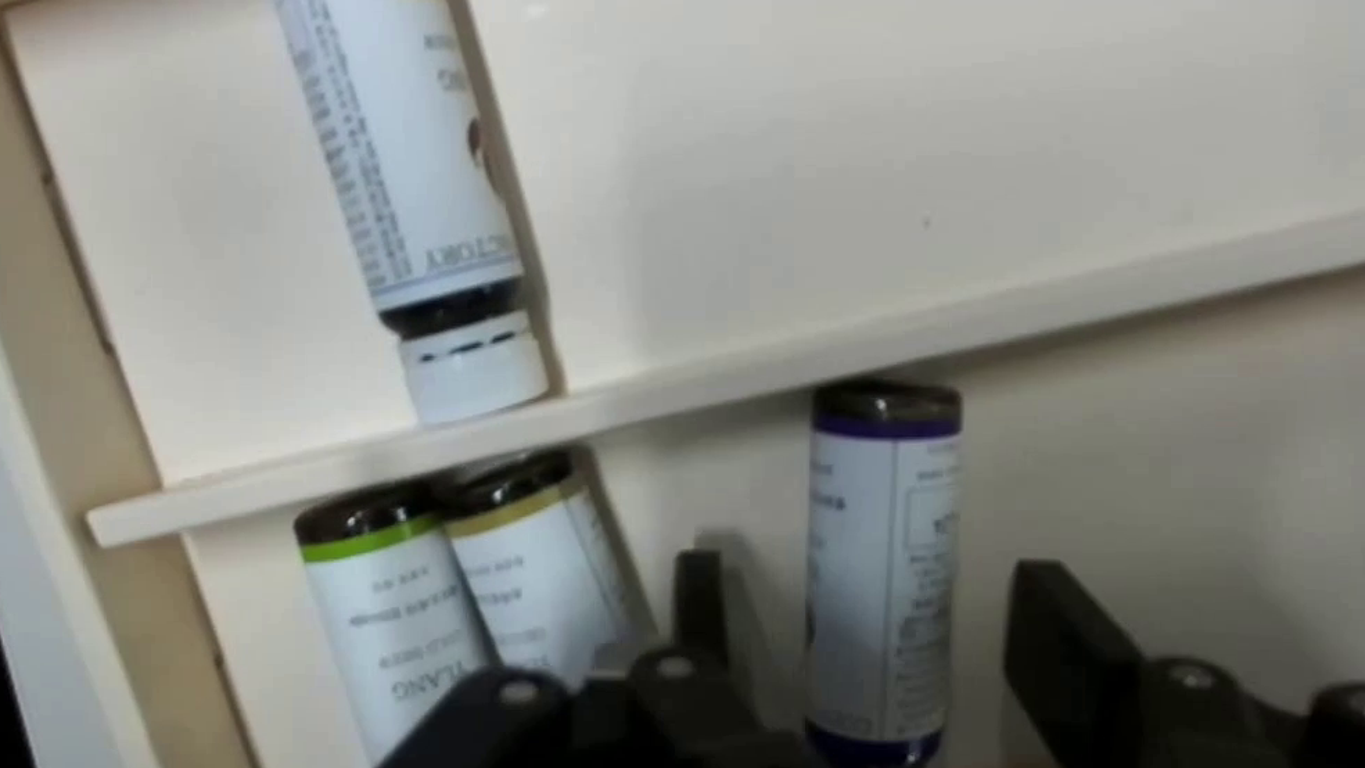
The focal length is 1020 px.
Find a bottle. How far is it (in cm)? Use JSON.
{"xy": [883, 582], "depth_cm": 16.4}
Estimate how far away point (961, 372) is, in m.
0.177
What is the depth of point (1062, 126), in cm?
16.7
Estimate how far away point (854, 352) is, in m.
0.153
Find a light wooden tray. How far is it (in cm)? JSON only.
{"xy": [767, 363], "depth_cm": 15.4}
